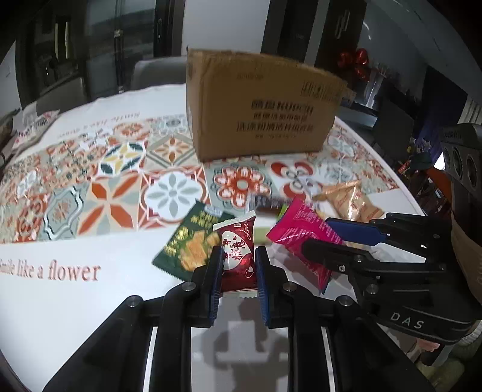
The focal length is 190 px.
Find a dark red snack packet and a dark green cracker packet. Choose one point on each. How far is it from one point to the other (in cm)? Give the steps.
Dark red snack packet: pixel (236, 256), depth ~ 12.0 cm
Dark green cracker packet: pixel (193, 241), depth ~ 17.3 cm
Difference across the image ~ 4.3 cm
Depth difference = 17.3 - 12.0 = 5.3 cm
Total distance = sqrt(difference across the image**2 + depth difference**2) = sqrt(4.3**2 + 5.3**2) = 6.8 cm
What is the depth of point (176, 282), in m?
0.156
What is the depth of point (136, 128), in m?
0.320
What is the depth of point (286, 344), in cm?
13.0
